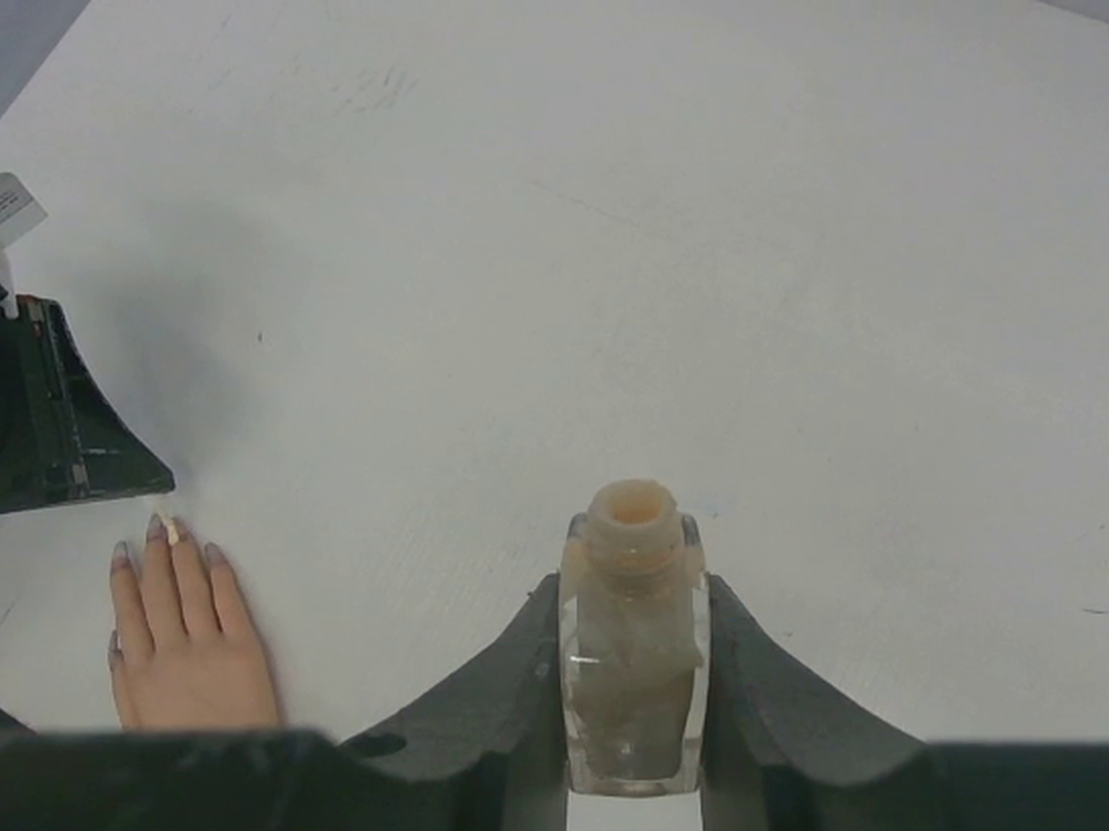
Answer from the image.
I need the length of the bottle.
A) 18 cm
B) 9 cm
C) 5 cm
C) 5 cm
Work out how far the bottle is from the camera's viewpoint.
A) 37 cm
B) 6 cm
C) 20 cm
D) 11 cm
D) 11 cm
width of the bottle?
2 cm
